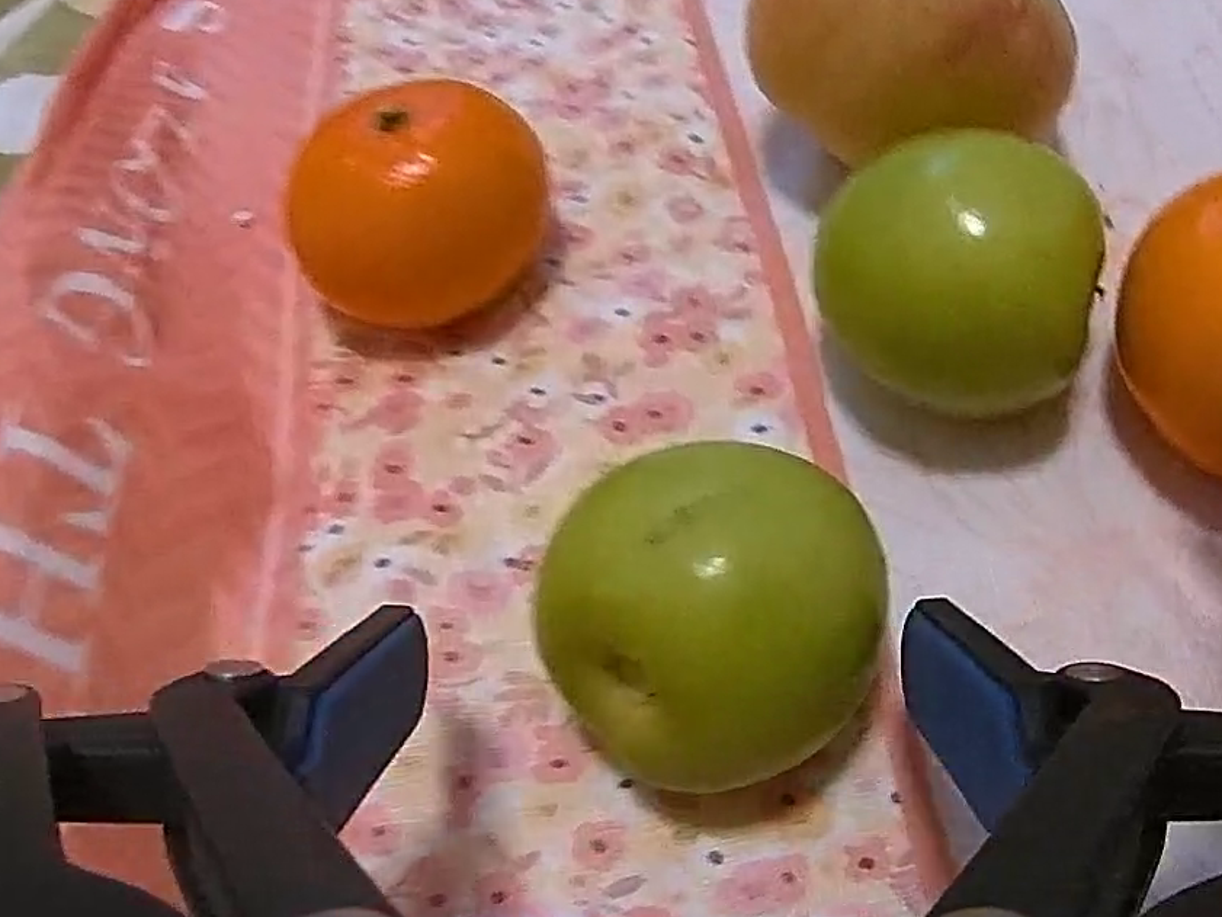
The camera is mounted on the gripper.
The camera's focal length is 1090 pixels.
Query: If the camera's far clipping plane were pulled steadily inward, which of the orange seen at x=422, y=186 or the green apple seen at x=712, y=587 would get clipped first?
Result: the orange
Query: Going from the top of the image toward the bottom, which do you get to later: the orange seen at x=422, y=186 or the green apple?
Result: the green apple
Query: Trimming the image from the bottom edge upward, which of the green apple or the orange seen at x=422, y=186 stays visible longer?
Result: the orange
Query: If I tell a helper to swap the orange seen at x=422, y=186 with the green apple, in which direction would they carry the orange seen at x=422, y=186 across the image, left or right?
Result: right
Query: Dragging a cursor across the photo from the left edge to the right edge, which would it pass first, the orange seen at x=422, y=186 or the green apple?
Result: the orange
